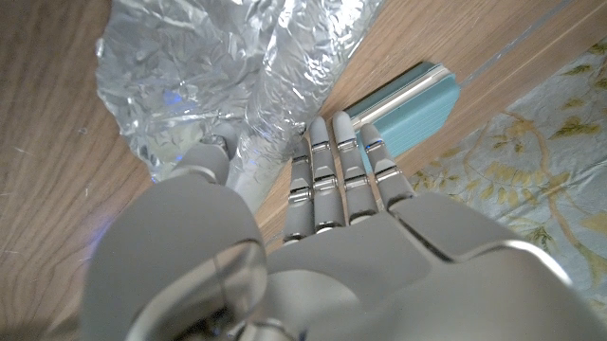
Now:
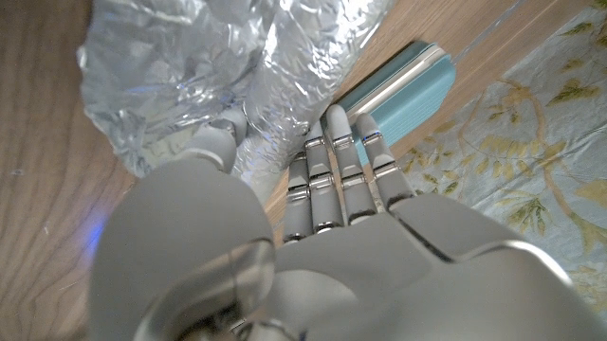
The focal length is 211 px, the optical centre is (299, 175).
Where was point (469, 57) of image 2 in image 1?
[473, 85]
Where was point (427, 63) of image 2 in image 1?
[434, 80]
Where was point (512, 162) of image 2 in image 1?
[517, 190]
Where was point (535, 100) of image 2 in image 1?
[538, 133]
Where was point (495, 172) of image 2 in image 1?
[500, 199]
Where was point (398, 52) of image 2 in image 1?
[408, 70]
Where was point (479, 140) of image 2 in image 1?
[484, 167]
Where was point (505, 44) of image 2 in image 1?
[508, 78]
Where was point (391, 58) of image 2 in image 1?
[401, 74]
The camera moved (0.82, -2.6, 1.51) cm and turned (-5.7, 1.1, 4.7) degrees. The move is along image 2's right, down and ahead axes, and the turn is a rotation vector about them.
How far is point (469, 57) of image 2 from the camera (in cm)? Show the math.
Same point in image 1: (473, 85)
Lens distortion: small, but non-square pixels can throw off triangulation
Estimated depth ≈ 28.4 cm
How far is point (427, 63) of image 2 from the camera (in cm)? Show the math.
Same point in image 1: (434, 80)
Lens distortion: small, but non-square pixels can throw off triangulation
Estimated depth ≈ 17.5 cm
